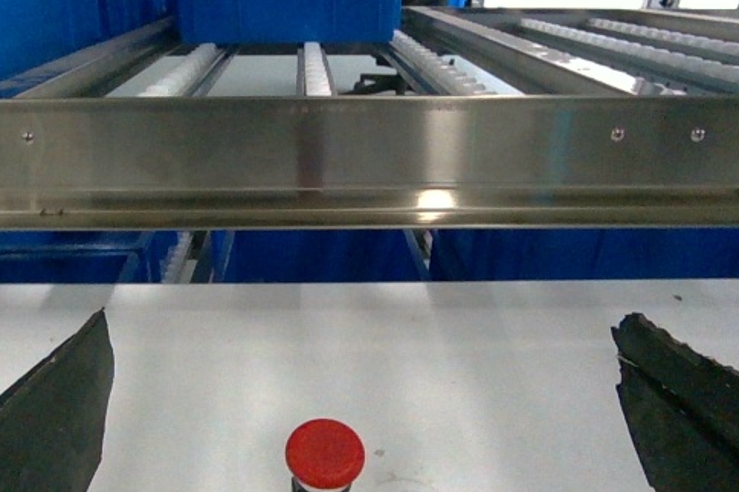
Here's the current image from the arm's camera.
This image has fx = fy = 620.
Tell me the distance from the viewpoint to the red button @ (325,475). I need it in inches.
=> Roughly 11.1 in.
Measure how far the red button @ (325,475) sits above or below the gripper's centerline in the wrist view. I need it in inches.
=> Move 7.0 in down.
